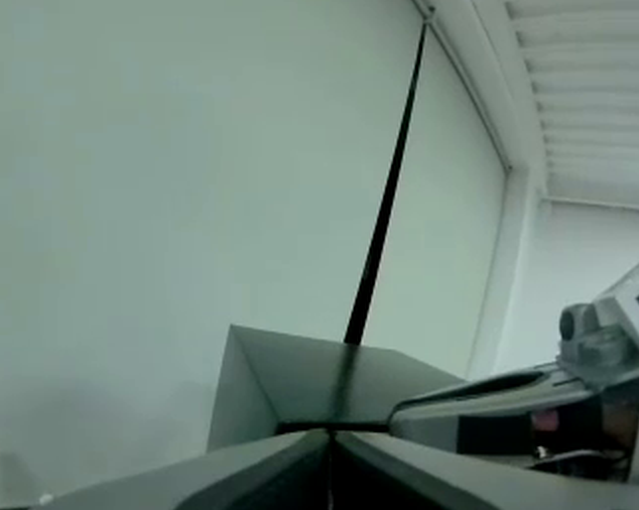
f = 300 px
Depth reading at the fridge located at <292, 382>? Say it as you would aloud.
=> Twenty-eight centimetres
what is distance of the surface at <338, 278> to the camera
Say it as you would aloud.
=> One hundred seven centimetres
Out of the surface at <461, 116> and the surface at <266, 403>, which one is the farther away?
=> The surface at <461, 116>
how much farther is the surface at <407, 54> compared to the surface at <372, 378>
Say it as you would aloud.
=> Eighty-six centimetres
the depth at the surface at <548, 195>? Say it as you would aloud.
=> Two hundred ninety-eight centimetres
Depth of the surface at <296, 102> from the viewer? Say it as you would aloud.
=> Eighty-five centimetres
